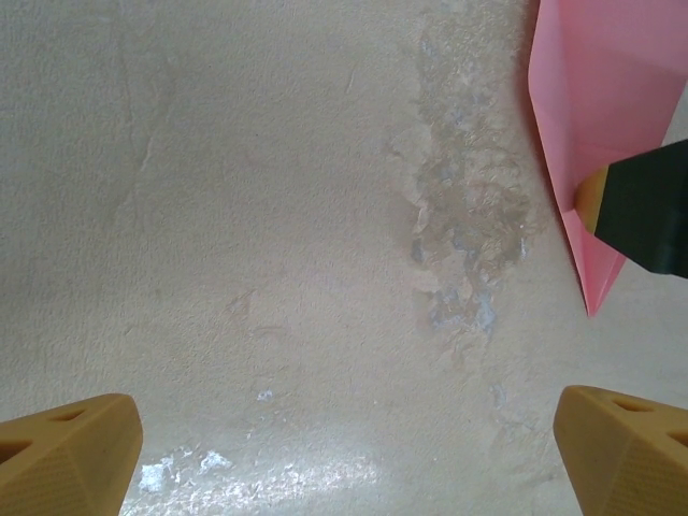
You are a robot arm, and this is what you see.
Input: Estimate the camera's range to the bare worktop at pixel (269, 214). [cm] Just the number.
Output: 15.7
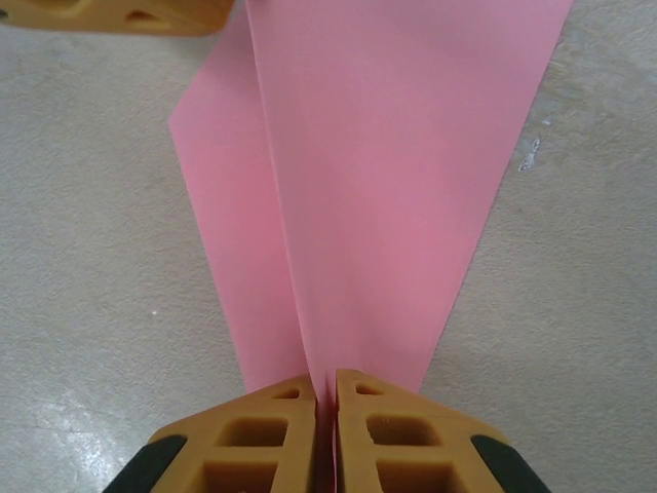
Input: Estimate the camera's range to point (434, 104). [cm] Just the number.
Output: 12.3
